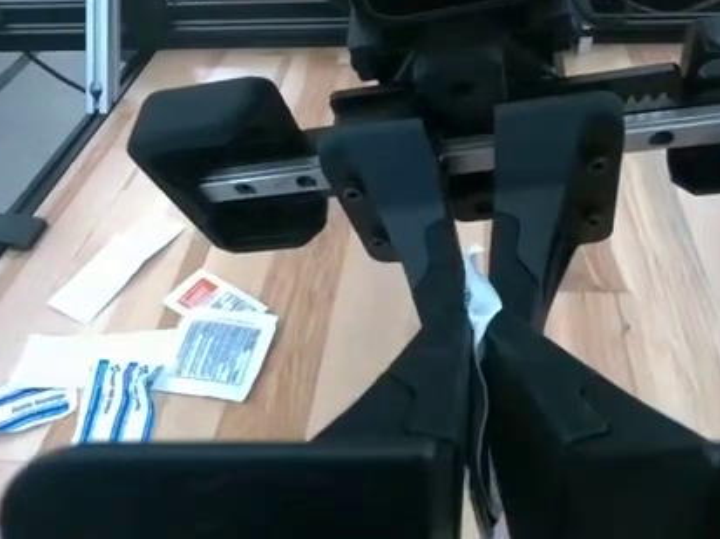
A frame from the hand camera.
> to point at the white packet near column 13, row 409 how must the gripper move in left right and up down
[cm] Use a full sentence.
Depth aside, aligning with the white packet near column 13, row 409 needs a move of 21.8 cm left and 13.2 cm down.
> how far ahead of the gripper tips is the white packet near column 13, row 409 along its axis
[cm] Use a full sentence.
The forward distance from the fingertips along the gripper's pointing direction to the white packet near column 13, row 409 is 13.8 cm.
